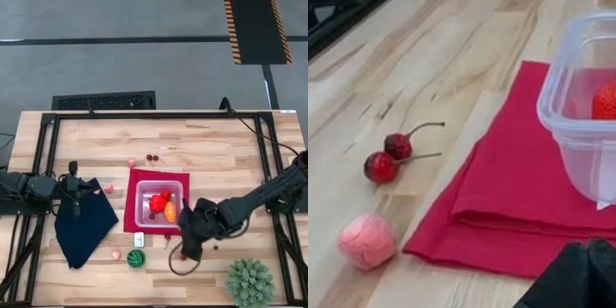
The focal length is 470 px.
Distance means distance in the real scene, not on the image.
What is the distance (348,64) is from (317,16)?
18.7 centimetres

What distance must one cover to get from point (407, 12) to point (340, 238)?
489 mm

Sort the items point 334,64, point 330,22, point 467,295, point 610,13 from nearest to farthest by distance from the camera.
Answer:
point 467,295
point 610,13
point 334,64
point 330,22

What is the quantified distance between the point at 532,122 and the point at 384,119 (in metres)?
0.14

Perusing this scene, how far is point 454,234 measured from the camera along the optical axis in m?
0.29

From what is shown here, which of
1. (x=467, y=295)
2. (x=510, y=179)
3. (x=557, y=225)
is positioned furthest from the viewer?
(x=510, y=179)

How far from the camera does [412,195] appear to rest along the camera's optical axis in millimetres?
338

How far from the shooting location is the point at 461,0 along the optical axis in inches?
28.06

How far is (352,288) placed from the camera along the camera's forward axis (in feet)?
0.90

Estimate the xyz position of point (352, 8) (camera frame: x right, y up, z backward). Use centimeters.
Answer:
(-14.9, 20.4, -70.4)

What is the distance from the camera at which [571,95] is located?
32.2cm

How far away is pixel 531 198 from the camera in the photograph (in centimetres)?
30.0

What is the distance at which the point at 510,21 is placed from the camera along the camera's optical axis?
1.994 feet

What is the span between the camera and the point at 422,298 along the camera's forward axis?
25.8 cm

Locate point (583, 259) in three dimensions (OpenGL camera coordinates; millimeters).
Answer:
(24, -21, -91)

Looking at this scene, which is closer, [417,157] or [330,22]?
[417,157]

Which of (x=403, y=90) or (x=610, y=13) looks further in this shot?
(x=403, y=90)

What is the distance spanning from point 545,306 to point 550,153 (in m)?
0.27

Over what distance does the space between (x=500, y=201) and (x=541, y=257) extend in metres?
0.05

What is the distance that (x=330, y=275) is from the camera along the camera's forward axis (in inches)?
11.32

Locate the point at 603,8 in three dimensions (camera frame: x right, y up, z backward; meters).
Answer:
(0.185, 0.190, -0.600)

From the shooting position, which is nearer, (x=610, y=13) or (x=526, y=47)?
(x=610, y=13)

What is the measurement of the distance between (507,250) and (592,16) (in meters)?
0.20
